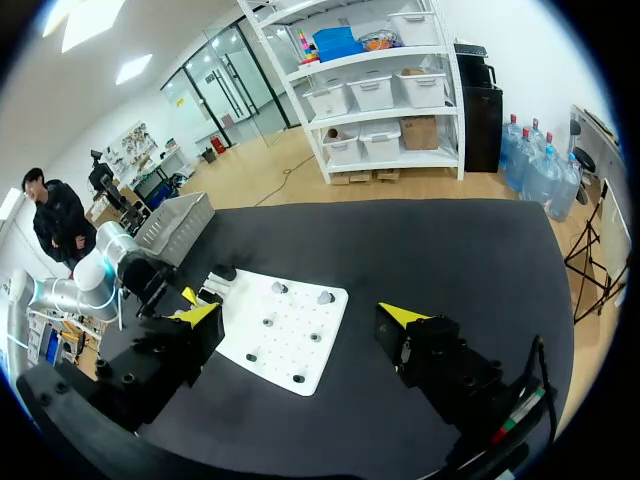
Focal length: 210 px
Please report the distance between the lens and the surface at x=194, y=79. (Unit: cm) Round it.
297
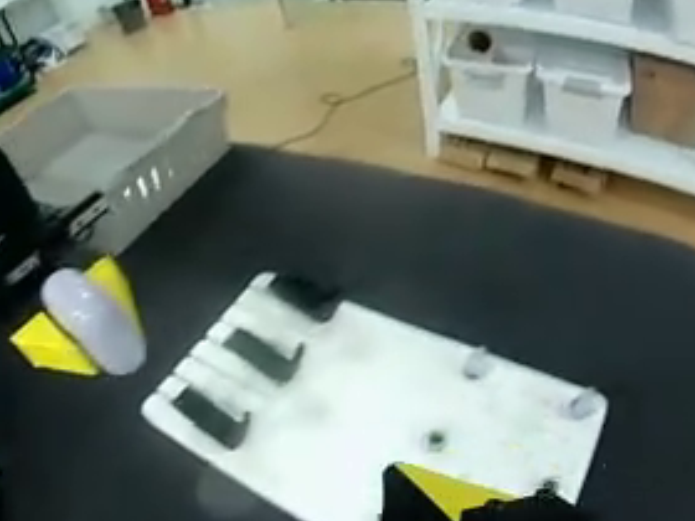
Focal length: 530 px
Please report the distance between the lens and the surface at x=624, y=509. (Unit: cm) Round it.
27
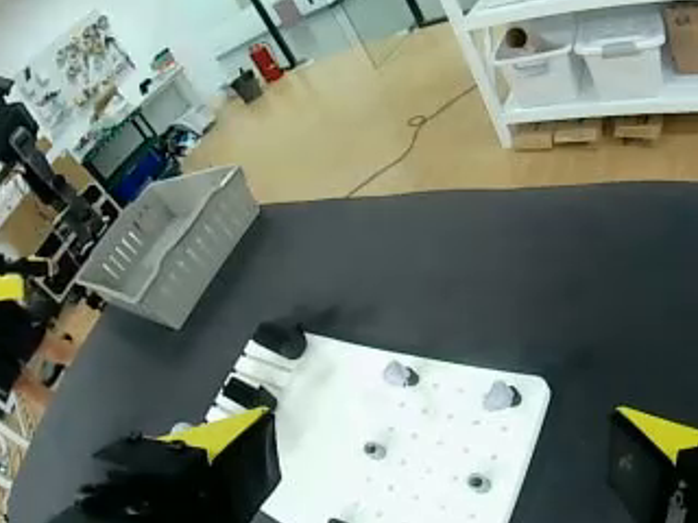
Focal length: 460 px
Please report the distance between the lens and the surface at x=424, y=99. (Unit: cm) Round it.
243
